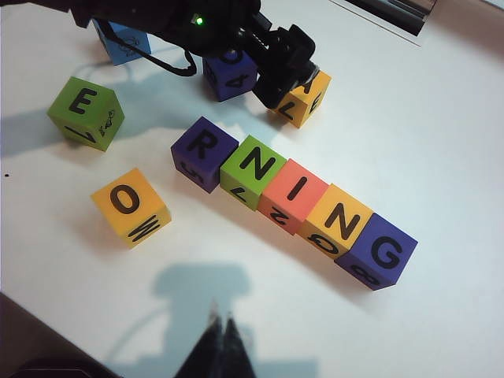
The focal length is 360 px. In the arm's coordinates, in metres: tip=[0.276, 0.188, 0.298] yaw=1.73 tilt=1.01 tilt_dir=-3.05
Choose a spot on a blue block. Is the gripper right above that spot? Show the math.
Blue block: at (127, 41)
Where the gripper would land: (218, 352)
Gap right in the picture ≈ -0.132 m
Gap up in the picture ≈ 0.333 m
Picture right, in the arm's axes = (cos(yaw), sin(yaw)) = (cos(1.73), sin(1.73)) = (-0.159, 0.987)
Picture up, in the arm's axes = (-sin(yaw), cos(yaw)) = (-0.987, -0.159)
Move = gap right * picture right + gap up * picture up = -0.132 * (-0.159, 0.987) + 0.333 * (-0.987, -0.159) = (-0.308, -0.183) m
New position = tip + move = (0.276, 0.188) + (-0.308, -0.183) = (-0.032, 0.005) m
Distance to move = sqrt((-0.308)^2 + (-0.183)^2) = 0.358 m
Lined up (within 0.02 m)? 0.358 >= 0.02, so no
